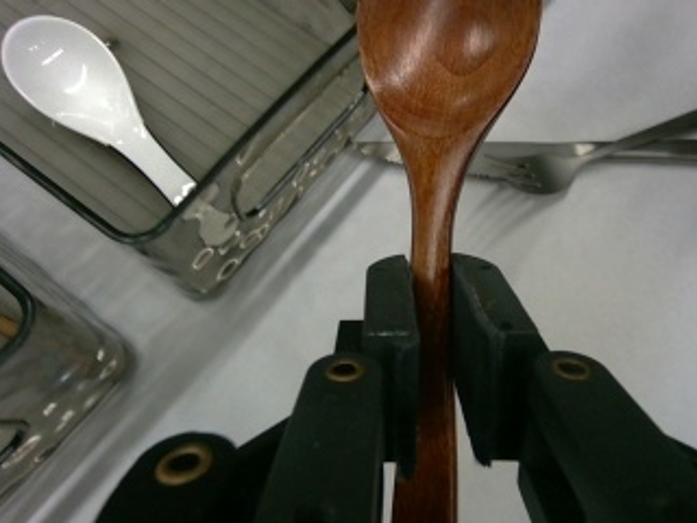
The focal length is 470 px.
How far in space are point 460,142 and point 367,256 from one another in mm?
135

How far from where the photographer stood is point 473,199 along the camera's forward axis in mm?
233

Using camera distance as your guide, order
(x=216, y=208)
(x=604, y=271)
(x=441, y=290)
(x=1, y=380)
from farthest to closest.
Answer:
(x=604, y=271) → (x=216, y=208) → (x=1, y=380) → (x=441, y=290)

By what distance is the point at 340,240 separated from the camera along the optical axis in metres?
0.223

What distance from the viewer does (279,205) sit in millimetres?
209

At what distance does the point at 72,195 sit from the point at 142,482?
205mm

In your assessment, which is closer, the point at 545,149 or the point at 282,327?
the point at 282,327

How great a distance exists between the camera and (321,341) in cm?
20.8

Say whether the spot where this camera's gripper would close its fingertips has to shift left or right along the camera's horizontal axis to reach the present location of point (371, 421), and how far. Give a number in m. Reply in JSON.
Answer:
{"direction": "left", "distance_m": 0.017}

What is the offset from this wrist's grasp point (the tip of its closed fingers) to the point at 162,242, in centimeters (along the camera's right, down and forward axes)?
(-7.5, -1.3, 3.5)

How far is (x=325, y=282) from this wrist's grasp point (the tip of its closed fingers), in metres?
0.108

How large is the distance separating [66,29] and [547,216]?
24.4 centimetres

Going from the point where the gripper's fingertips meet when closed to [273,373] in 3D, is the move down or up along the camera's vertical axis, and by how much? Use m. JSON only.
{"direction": "down", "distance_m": 0.040}

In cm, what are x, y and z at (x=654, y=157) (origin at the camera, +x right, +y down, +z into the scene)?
(16.8, -5.7, 24.3)

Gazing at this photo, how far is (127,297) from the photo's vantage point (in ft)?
0.695

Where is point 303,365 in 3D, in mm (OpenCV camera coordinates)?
(-18, 44, 204)

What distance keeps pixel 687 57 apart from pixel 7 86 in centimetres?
37.4

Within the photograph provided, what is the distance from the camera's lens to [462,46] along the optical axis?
0.093 meters

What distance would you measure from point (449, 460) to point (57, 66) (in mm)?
238

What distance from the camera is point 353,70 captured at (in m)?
0.188

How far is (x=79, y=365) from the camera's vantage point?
16.4cm

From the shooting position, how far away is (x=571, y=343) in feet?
0.689

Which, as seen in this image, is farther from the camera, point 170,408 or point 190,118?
point 190,118

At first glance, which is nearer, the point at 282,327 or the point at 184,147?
the point at 282,327

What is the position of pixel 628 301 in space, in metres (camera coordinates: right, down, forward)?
(0.136, 0.020, 0.217)

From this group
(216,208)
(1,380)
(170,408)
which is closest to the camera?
(1,380)

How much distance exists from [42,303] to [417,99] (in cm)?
11.7
